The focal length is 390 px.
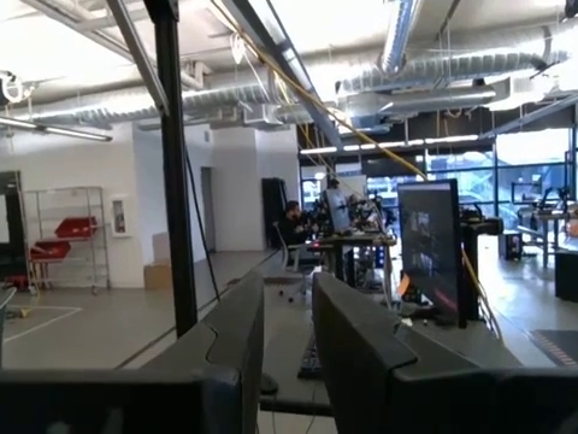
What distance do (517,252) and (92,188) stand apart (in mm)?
6968

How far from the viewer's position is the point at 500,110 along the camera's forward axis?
242.25 inches

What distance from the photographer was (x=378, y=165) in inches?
236.99

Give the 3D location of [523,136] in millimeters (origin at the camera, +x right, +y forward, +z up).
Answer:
(3467, 6122, 1191)

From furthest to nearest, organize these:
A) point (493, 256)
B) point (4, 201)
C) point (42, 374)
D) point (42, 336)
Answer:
point (493, 256)
point (4, 201)
point (42, 336)
point (42, 374)

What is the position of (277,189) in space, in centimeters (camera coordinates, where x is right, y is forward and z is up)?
(-19.8, 626.4, 43.0)

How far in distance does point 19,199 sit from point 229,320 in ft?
22.180

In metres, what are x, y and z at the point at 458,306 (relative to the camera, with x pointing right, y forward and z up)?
(0.432, 1.040, -0.231)

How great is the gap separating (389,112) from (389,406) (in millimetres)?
6354

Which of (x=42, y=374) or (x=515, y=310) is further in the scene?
(x=515, y=310)

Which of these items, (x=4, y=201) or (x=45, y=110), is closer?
(x=45, y=110)

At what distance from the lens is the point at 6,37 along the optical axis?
335.7cm

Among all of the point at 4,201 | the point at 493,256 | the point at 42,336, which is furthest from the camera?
the point at 493,256

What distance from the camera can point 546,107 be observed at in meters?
5.778

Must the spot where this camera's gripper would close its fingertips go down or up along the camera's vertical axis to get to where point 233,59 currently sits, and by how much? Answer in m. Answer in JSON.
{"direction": "up", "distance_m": 1.979}

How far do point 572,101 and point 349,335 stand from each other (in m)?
6.897

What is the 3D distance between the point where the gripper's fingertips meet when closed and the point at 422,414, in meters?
0.056

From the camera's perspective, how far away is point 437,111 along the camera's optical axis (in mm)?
6253

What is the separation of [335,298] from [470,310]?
157.8cm

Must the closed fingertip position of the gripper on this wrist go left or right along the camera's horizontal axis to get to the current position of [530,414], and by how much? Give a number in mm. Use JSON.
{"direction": "right", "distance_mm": 23}

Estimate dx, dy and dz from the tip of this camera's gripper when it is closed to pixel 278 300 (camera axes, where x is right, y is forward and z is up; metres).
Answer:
(-0.137, 4.662, -1.003)

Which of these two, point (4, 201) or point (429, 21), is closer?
point (429, 21)

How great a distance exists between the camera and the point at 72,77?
4.413 metres

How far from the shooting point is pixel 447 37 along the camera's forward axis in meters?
4.669

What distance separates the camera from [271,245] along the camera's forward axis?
654.3cm

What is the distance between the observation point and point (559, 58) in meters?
4.778

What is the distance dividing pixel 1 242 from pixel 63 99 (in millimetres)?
2400
